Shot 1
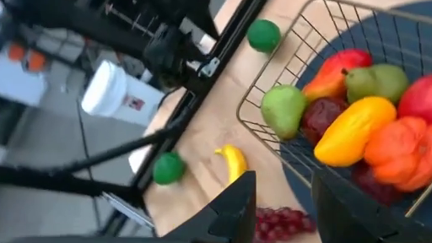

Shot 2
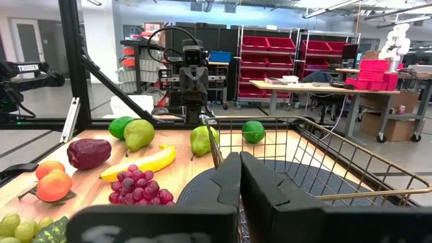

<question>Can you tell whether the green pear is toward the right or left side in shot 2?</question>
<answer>Left</answer>
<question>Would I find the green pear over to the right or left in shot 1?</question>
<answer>Right</answer>
